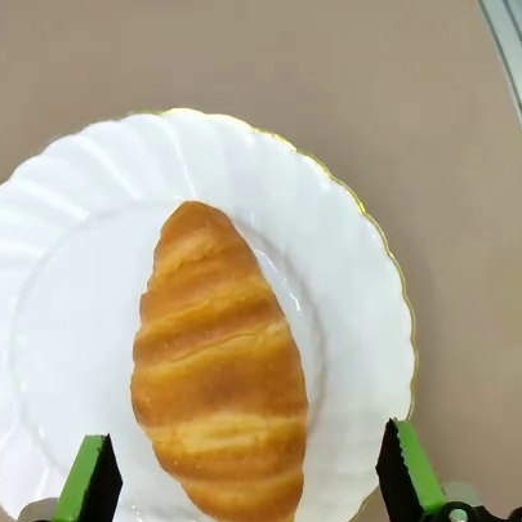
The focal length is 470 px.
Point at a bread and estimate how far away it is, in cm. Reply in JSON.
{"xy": [218, 386], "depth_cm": 16.0}
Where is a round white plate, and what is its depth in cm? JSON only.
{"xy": [54, 258], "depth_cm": 20.4}
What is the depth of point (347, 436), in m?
0.20
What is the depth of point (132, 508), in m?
0.21
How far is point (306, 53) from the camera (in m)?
0.19
